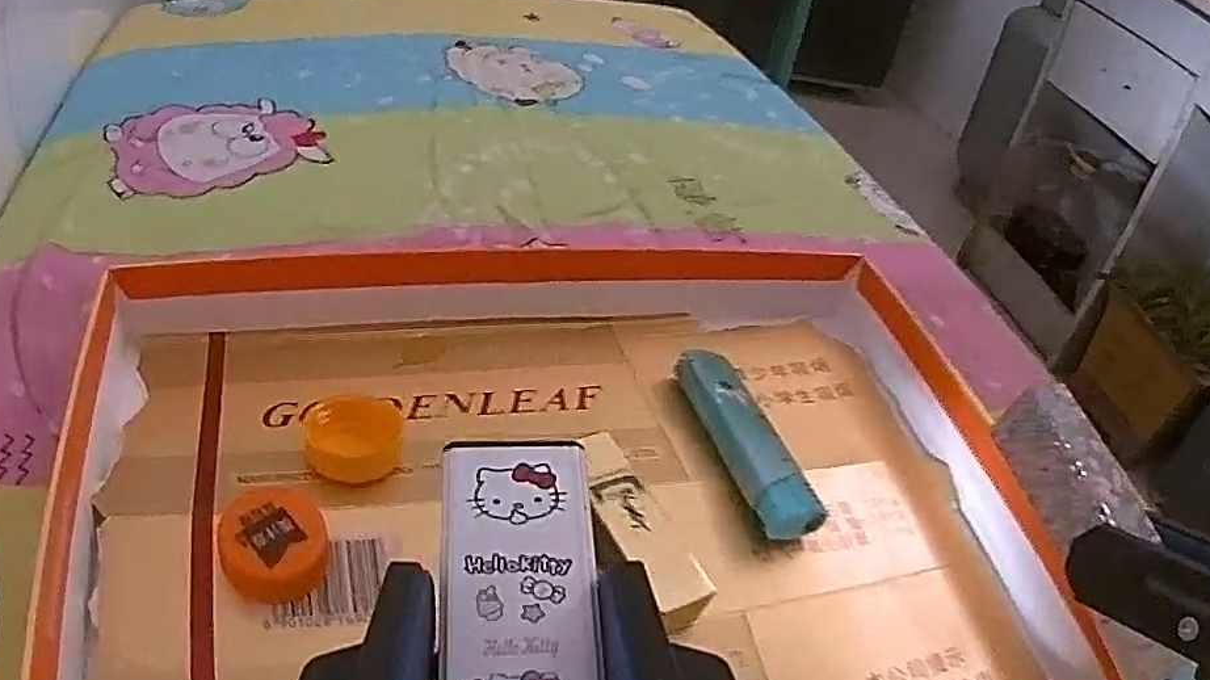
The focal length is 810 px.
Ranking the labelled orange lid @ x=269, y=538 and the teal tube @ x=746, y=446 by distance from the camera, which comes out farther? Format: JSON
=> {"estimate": "teal tube"}
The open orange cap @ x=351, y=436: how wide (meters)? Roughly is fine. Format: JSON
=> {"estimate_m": 0.03}
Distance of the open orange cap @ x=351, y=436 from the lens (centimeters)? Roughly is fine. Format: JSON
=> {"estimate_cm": 23}
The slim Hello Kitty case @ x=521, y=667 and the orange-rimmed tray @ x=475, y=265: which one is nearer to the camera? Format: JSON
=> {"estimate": "slim Hello Kitty case"}
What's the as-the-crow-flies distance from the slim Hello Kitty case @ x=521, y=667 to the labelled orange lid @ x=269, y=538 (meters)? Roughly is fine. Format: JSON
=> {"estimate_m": 0.11}
